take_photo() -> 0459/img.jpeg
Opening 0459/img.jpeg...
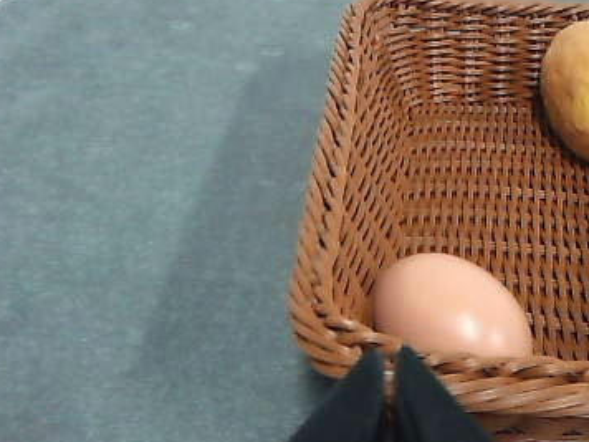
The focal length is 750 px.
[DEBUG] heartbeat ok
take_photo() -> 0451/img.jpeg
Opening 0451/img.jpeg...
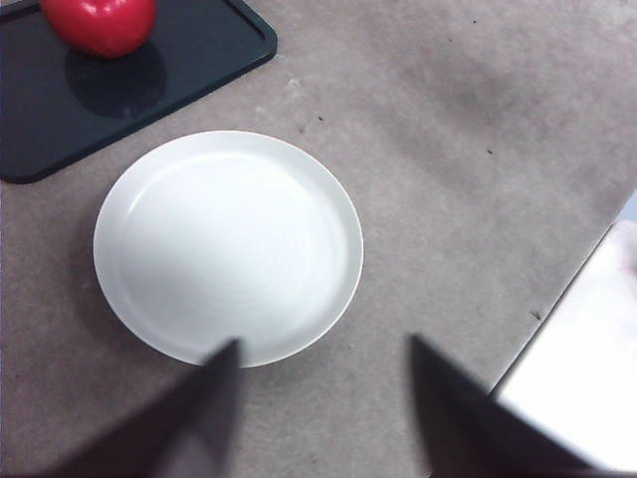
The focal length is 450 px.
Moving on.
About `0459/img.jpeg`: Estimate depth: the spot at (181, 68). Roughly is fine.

48 centimeters

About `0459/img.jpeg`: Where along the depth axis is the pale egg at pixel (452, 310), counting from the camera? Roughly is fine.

23 centimeters

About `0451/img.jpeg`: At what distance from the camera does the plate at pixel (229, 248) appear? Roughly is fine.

33 centimeters

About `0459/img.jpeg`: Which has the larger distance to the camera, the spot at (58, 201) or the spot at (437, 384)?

the spot at (58, 201)

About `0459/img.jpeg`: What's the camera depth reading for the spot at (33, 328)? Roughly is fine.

30 centimeters

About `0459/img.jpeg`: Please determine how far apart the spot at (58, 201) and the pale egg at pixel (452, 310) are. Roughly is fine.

21 centimeters

